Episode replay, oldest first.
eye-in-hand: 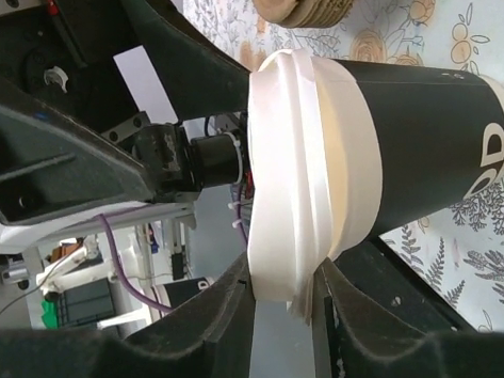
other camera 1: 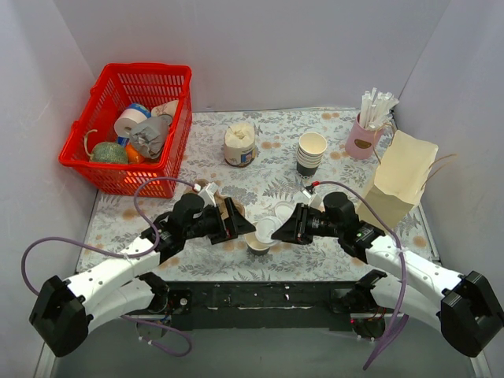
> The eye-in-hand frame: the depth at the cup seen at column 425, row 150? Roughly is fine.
About 0.16m from the camera.
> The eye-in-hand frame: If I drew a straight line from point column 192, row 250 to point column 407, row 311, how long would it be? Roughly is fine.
Roughly 0.70m.
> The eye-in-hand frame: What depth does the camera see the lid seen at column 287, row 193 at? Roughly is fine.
Estimated at 0.12m.
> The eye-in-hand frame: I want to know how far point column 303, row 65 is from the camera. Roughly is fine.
The camera is 0.14m from point column 303, row 65.
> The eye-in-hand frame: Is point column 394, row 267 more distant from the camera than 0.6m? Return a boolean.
false
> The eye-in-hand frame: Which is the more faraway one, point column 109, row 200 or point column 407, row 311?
The more distant is point column 407, row 311.
